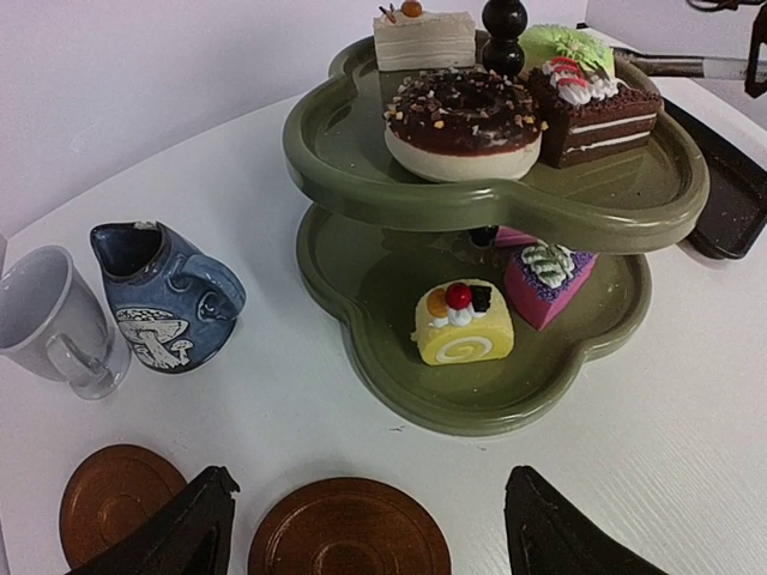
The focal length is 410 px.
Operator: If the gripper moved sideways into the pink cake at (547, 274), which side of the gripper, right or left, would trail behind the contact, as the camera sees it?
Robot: left
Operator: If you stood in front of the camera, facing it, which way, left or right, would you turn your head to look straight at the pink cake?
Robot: left
